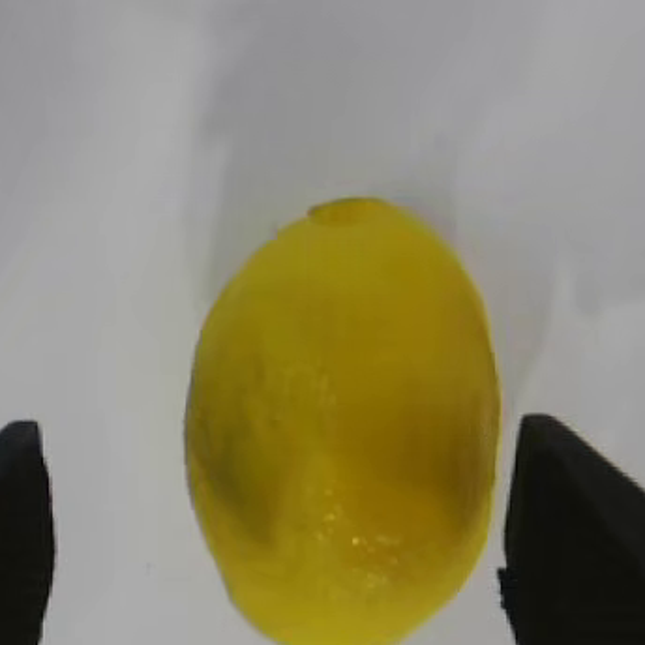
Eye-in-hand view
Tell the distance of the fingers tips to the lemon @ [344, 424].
I estimate 14 millimetres.
